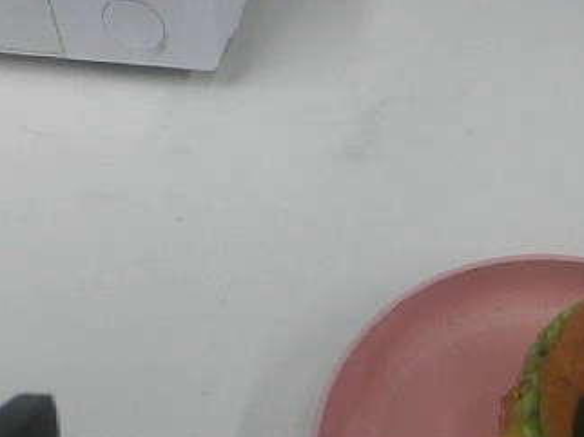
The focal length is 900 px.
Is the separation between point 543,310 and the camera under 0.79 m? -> Yes
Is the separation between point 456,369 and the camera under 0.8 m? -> Yes
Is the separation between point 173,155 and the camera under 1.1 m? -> Yes
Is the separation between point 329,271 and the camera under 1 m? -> Yes
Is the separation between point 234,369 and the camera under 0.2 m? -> No
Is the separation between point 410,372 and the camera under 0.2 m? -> No
